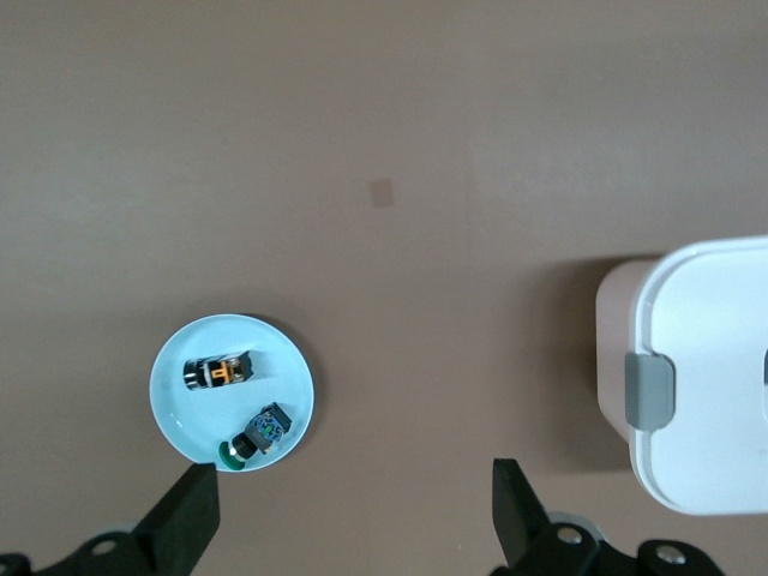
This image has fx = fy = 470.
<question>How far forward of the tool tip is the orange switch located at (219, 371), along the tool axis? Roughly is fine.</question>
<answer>The remaining forward travel before the fingers are even with the orange switch located at (219, 371) is 33 cm.</answer>
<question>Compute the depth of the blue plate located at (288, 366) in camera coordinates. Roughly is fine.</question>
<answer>From the lens, the blue plate located at (288, 366) is about 53 cm away.</answer>
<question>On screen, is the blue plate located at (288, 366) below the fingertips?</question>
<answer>No.</answer>
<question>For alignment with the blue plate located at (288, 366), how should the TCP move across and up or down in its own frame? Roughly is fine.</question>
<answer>To line the gripper up with the blue plate located at (288, 366) in its own frame, it should move 10 cm left and 5 cm down.</answer>
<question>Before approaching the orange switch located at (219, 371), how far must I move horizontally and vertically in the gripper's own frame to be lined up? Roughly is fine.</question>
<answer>To center the orange switch located at (219, 371) on the tool axis, the gripper moves 17 cm left and 5 cm down.</answer>
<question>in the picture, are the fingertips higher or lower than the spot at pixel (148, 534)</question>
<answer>The fingertips are higher in the picture.</answer>
